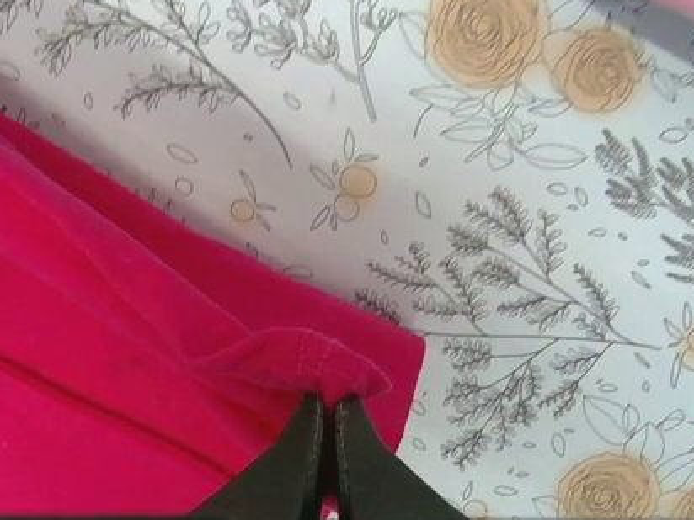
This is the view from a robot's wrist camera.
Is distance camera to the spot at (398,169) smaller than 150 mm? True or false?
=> false
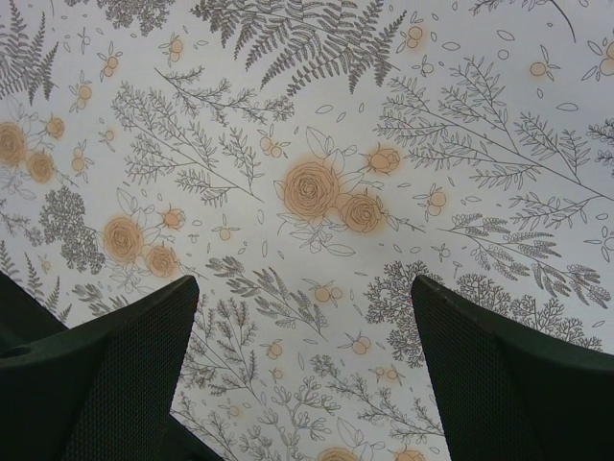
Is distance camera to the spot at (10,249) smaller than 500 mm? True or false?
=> true
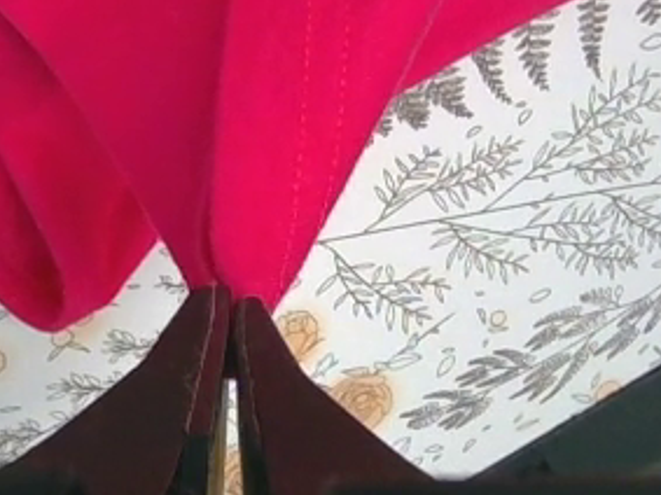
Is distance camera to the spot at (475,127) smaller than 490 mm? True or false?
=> true
